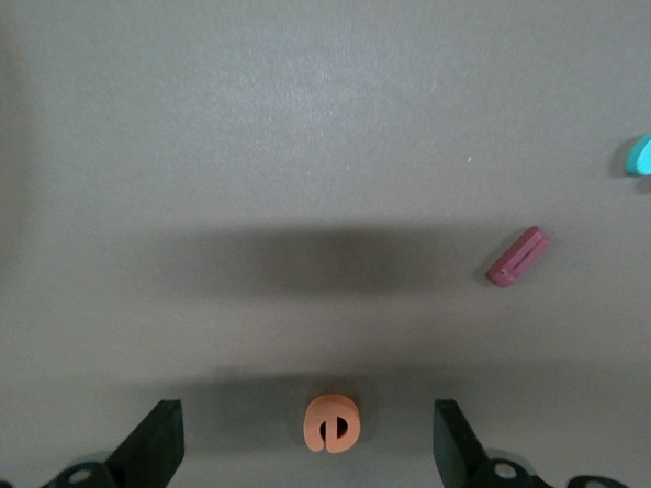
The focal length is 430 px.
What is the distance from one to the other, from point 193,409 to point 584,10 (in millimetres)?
234

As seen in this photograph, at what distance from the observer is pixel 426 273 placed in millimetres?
181

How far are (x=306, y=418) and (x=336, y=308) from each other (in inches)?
1.98

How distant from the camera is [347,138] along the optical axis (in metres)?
0.173

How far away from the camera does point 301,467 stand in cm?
19.6

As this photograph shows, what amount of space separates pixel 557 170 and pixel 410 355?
0.330 ft

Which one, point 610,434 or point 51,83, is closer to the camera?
point 51,83

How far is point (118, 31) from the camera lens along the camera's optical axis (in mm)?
168

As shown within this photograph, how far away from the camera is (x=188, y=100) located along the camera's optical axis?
172 mm

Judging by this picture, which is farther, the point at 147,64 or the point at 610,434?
the point at 610,434

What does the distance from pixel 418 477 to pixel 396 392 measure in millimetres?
45

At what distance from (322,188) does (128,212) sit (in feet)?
0.266

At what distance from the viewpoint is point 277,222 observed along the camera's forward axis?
0.179 m

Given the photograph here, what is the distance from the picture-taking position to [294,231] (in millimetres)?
179

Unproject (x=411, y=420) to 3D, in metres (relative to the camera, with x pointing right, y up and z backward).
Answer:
(0.039, -0.081, -0.192)

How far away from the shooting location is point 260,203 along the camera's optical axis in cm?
17.7

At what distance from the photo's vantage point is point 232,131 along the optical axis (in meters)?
0.173

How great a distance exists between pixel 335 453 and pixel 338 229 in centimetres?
10.4

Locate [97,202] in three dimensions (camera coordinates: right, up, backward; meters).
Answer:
(-0.095, 0.017, -0.178)

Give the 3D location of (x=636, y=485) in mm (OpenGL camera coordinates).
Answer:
(147, -115, -196)
